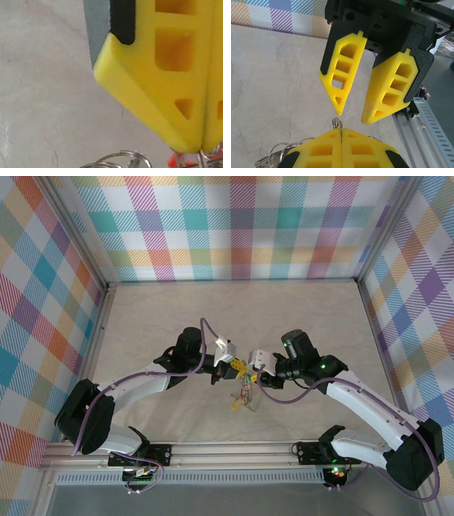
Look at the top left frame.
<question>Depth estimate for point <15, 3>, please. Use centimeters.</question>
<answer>35.9 centimeters</answer>
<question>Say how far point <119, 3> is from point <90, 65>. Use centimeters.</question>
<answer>24.9 centimeters</answer>
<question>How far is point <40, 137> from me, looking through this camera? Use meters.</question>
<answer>0.288 meters</answer>
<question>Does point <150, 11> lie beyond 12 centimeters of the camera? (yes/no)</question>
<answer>No</answer>
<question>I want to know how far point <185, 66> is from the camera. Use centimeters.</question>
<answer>8.0 centimeters</answer>
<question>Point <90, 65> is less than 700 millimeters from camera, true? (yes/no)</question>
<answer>Yes</answer>
